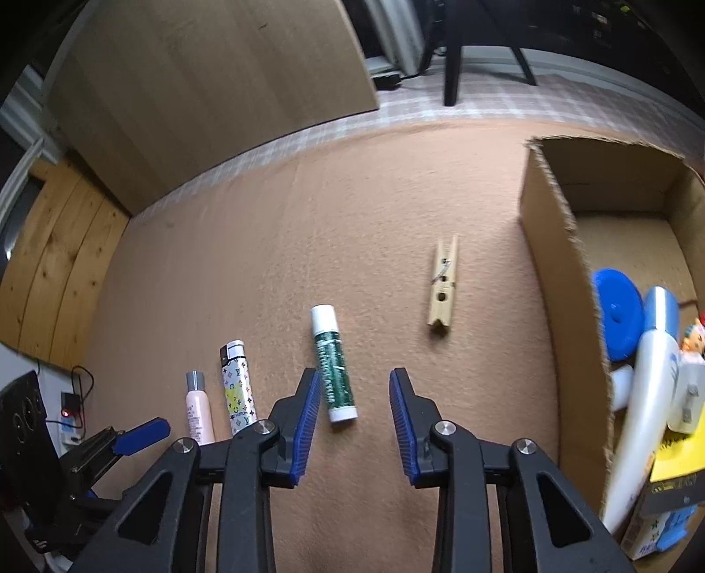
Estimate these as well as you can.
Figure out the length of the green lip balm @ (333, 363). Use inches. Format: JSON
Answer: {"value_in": 2.7}
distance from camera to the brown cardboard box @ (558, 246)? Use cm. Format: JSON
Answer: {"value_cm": 9.7}
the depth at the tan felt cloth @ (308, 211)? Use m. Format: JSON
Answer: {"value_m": 0.215}
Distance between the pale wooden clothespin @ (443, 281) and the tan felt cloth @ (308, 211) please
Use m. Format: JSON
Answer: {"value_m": 0.129}
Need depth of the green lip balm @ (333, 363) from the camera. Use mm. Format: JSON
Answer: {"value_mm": 147}
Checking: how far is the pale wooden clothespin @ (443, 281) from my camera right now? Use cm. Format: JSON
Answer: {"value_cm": 14.7}
